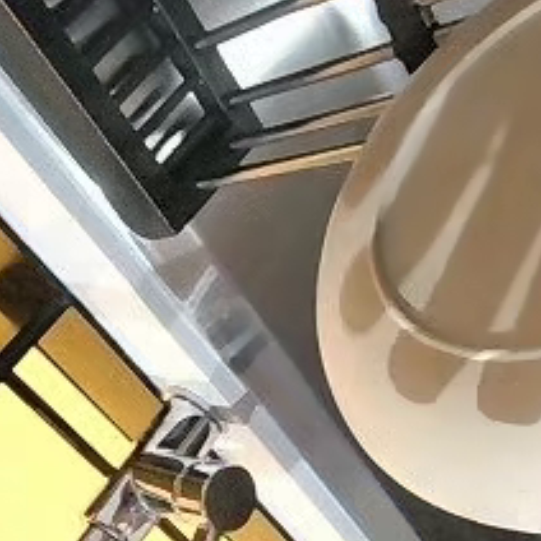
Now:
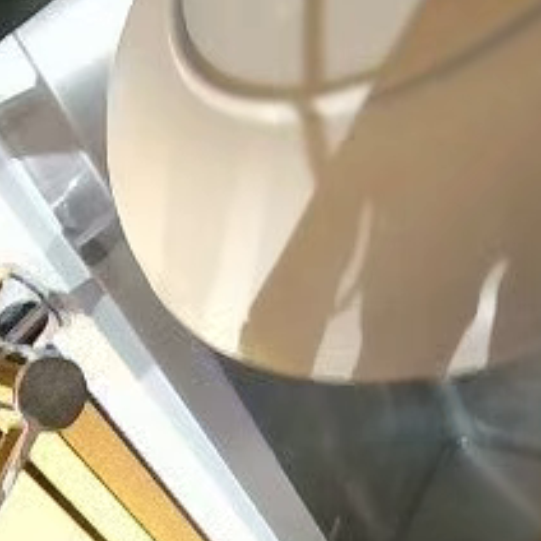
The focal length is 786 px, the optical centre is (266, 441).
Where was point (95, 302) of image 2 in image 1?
[250, 412]
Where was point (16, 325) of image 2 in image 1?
[185, 437]
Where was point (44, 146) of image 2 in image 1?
[208, 294]
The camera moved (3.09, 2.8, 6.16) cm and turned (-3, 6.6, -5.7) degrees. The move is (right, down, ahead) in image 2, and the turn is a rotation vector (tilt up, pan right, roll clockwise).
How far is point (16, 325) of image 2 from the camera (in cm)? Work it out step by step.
Match in image 1: (185, 437)
Lens distortion: small
Corrected for the turn = (185, 437) rotated by (3, -6.6, 5.7) degrees = (95, 383)
Parallax in x = 95 − 16 = 79 px
Pixels from centre = 95 − 266 = -171 px
Depth = (focal length × move right − pixels from centre × move ahead) / parallax = (786 × 3.09 − (-171) × 6.16) / 79 = (2428.74 − (-1053.36)) / 79 = 3482.1 / 79 = 44.1 cm
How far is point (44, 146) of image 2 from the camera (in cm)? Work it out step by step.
Match in image 1: (208, 294)
Lens distortion: small
Corrected for the turn = (208, 294) rotated by (3, -6.6, 5.7) degrees = (132, 239)
Parallax in y = 239 − 146 = 93 px
Pixels from centre = 239 − 441 = -202 px
Depth = (focal length × move down − pixels from centre × move ahead) / parallax = (786 × 2.8 − (-202) × 6.16) / 93 = (2200.8 − (-1244.32)) / 93 = 3445.12 / 93 = 37.0 cm
